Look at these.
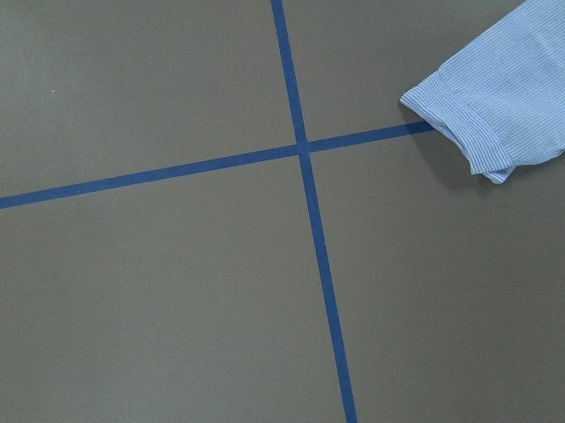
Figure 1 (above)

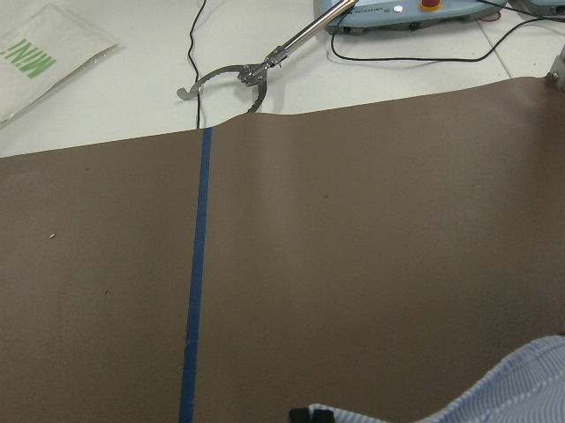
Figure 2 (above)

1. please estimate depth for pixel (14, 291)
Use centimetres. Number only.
37.3
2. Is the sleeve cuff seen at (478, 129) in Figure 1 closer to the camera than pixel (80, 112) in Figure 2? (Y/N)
Y.
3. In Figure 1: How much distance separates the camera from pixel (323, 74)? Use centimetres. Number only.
37.5
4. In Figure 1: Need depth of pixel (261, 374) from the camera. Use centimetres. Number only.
37.0
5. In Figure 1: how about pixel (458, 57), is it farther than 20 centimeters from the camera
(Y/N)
Y.
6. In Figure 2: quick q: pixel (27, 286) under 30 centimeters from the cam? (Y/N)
N.
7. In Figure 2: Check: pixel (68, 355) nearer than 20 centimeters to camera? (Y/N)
N.
